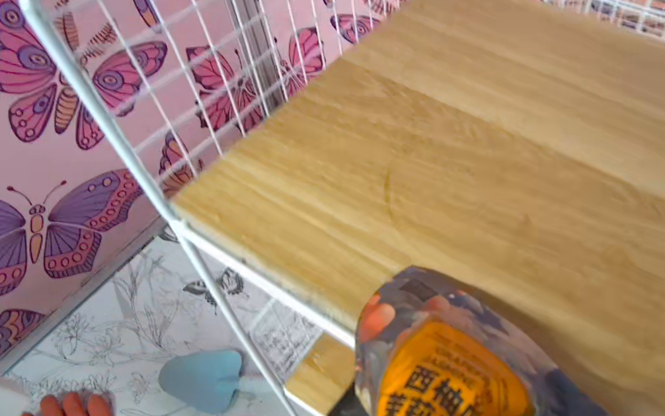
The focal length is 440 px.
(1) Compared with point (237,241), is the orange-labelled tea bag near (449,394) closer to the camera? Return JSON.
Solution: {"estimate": true}
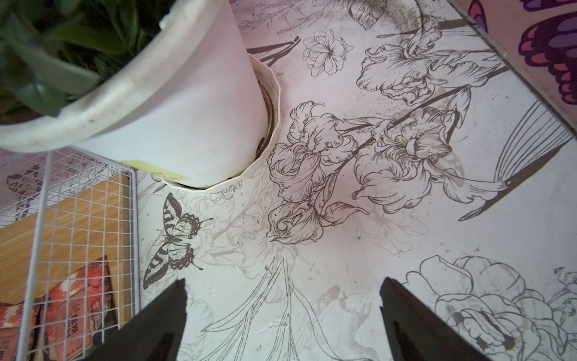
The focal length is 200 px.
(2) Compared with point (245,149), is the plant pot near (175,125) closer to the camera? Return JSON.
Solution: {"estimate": true}
